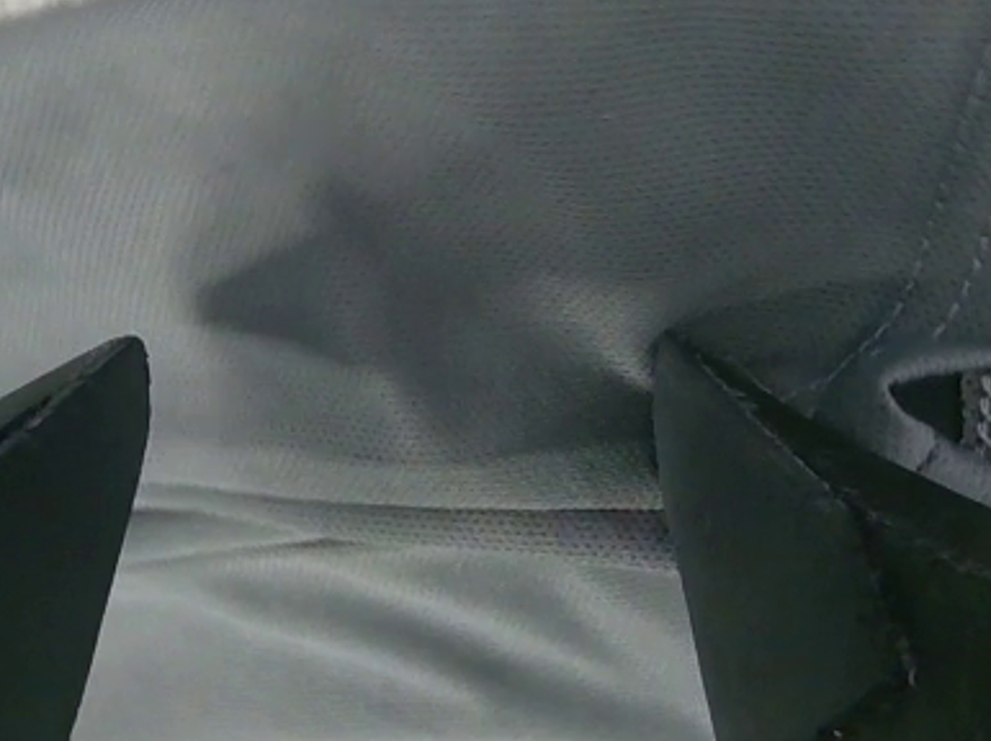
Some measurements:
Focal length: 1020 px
**Question:** How far is the cloth at 871,140 laterally from where the fingertips are (centimetres)?
**Answer:** right by 5.8 cm

